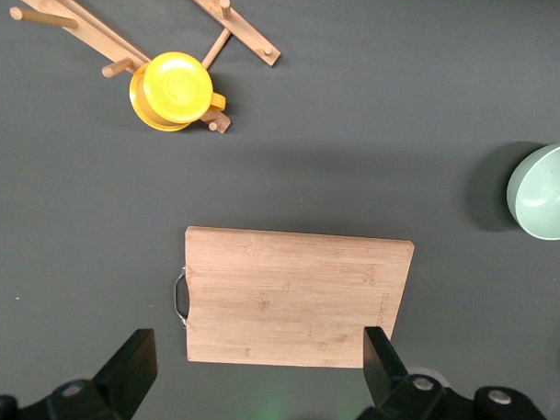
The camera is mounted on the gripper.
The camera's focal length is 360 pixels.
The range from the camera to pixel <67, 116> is 45.3cm.
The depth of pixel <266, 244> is 51.3cm.
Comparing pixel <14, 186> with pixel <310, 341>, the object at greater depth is pixel <310, 341>.
